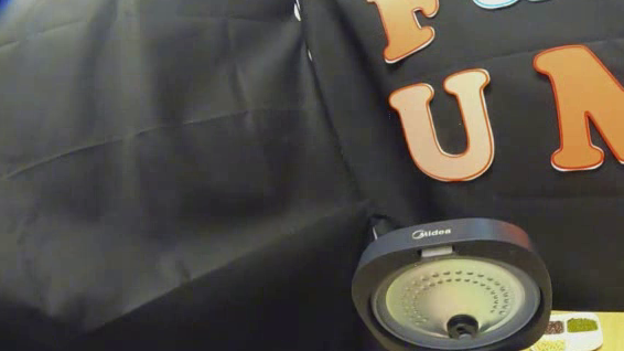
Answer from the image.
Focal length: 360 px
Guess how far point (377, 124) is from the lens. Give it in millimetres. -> around 1082 mm
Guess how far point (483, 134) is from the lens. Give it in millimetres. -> around 761 mm
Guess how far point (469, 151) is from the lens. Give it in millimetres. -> around 808 mm
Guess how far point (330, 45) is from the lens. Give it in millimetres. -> around 1151 mm
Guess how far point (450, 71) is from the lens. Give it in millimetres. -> around 806 mm
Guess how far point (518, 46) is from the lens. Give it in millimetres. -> around 640 mm
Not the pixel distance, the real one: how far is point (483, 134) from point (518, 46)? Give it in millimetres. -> around 256 mm
